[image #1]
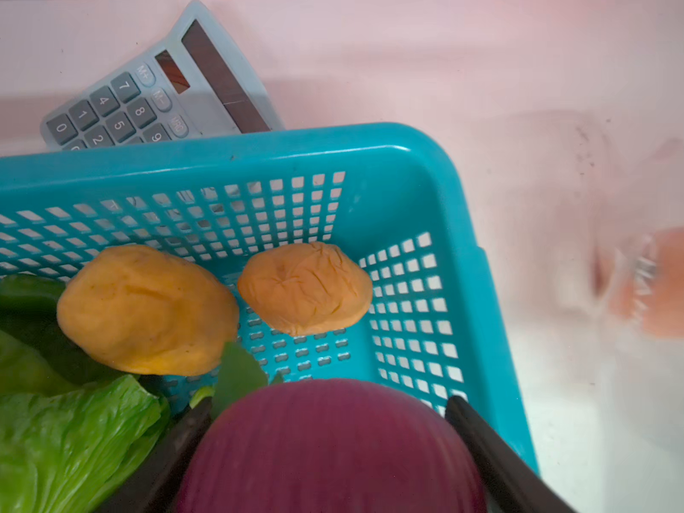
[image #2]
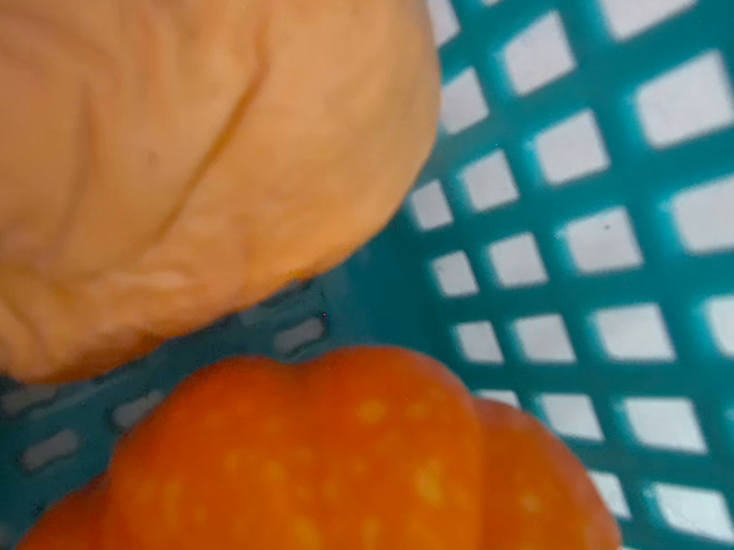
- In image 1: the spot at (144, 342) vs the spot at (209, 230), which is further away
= spot at (209, 230)
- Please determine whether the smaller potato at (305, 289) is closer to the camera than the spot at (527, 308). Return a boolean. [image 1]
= True
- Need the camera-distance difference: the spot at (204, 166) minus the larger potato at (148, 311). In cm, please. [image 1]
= -2.1
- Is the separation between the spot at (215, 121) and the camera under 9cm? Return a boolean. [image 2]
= True
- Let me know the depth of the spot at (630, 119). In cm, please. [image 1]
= 31.1
